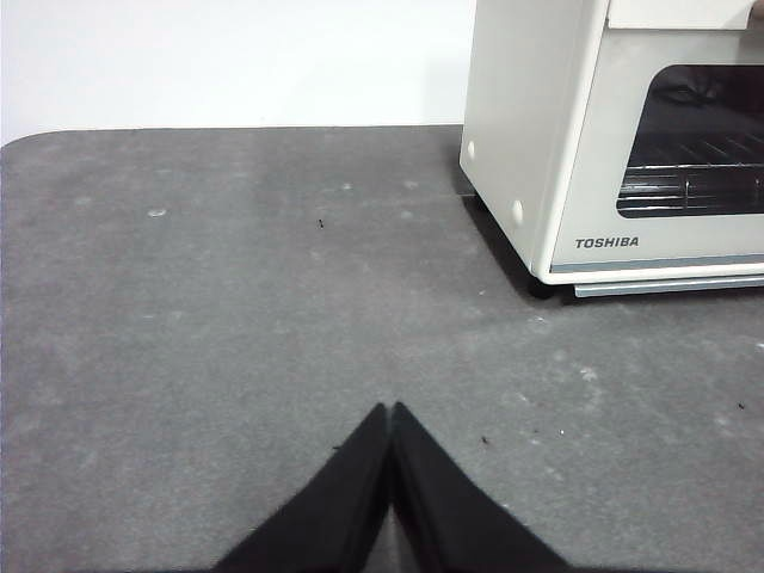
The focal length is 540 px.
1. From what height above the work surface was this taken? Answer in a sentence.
The camera is at 21.2 centimeters.
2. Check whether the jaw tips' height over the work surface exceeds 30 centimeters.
Nope
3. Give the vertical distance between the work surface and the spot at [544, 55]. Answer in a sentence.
It's 15.5 centimeters up.
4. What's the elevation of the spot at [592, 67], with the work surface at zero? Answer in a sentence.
It's 15.8 centimeters up.
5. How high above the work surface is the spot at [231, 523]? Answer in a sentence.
Its height is 0.0 centimeters.
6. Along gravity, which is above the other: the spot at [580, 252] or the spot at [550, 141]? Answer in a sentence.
It's the spot at [550, 141].
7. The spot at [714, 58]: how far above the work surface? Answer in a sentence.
It's 16.3 centimeters up.
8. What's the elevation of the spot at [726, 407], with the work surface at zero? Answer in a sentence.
Its height is 0.0 centimeters.
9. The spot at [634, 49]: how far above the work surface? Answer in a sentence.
It's 16.7 centimeters up.
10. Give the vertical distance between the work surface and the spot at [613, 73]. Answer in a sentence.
It's 15.5 centimeters up.
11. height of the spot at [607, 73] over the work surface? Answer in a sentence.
It's 15.5 centimeters up.
